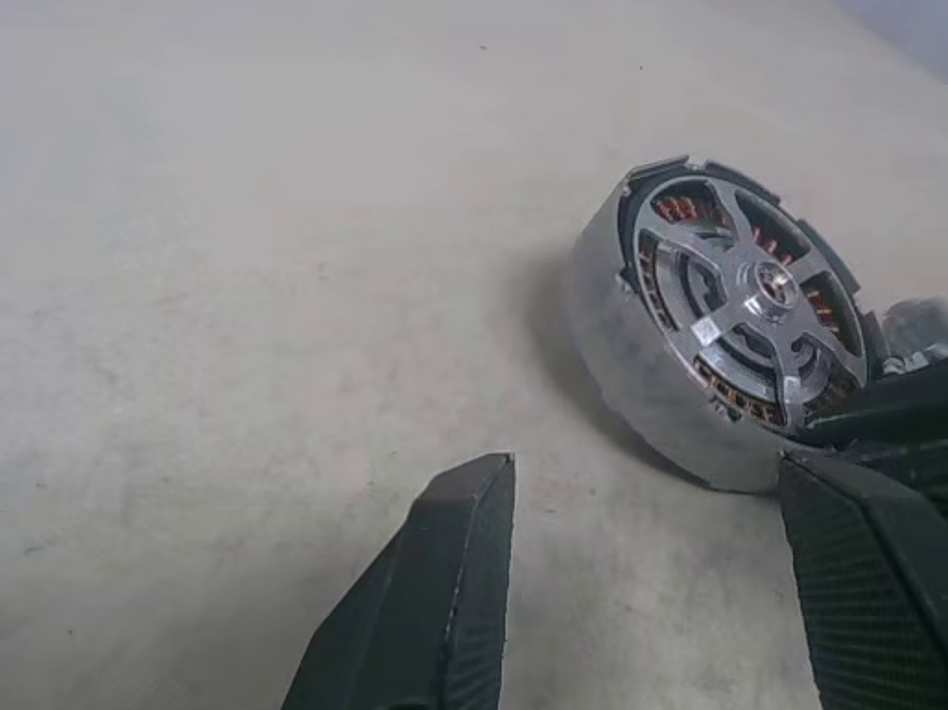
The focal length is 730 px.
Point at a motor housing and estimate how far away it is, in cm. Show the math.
Location: (626, 356)
Edges: (598, 213), (814, 414)
Apparent size = √((814 − 598)² + (414 − 213)²) = 295 px
Real size ≈ 7.0 cm
Distance = focal length × real size / apparent size = 730 × 7.0 / 295 = 17.3 cm
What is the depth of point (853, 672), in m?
0.08
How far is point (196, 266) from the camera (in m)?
0.15
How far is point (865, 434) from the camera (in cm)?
16.8
